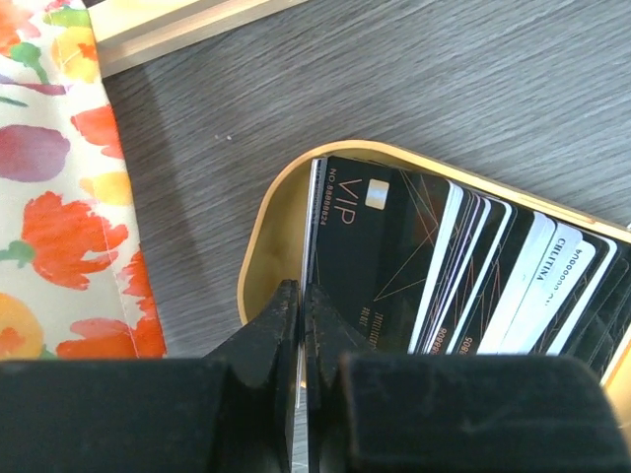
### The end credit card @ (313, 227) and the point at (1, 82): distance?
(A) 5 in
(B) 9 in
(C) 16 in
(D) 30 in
A

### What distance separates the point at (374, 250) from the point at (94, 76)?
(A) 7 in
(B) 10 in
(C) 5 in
C

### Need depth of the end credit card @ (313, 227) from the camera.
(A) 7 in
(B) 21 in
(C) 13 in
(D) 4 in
A

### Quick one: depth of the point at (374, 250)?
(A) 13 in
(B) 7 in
B

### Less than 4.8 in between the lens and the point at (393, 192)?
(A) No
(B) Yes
A

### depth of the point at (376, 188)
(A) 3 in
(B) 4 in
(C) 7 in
C

